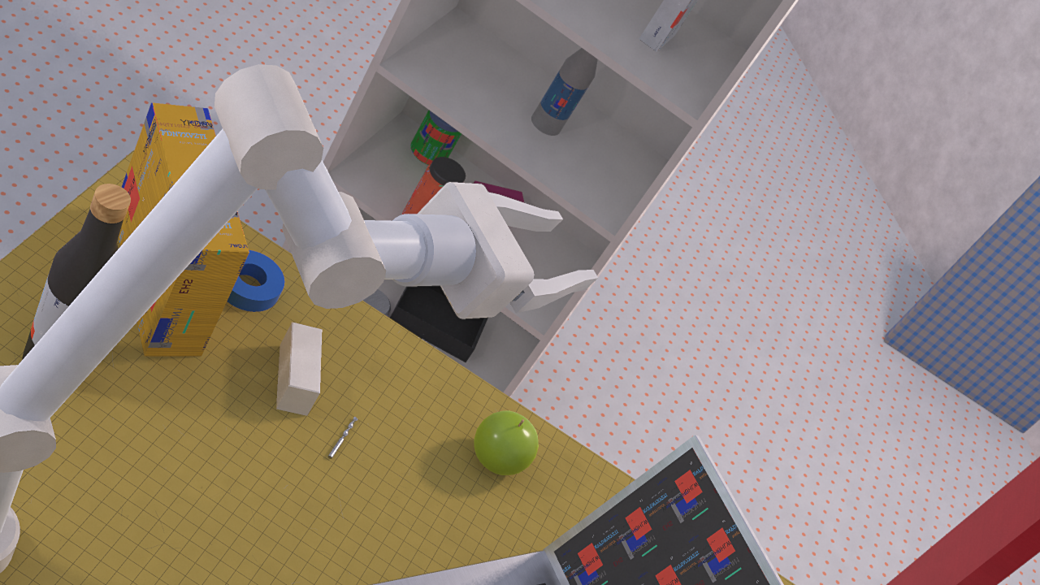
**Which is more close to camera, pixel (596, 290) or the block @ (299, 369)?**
The nearer one is the block @ (299, 369).

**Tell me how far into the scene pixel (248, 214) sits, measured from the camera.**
9.4 feet from the camera.

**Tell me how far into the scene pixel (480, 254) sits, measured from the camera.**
Looks like 3.4 feet.

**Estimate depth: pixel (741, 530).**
Approximately 4.2 feet.

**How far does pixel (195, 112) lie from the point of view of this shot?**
Looks like 4.5 feet.

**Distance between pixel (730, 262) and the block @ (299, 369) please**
Somewhere around 7.5 feet.

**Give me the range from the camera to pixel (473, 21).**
Estimated at 8.7 feet.

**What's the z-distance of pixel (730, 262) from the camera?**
It's about 11.6 feet away.

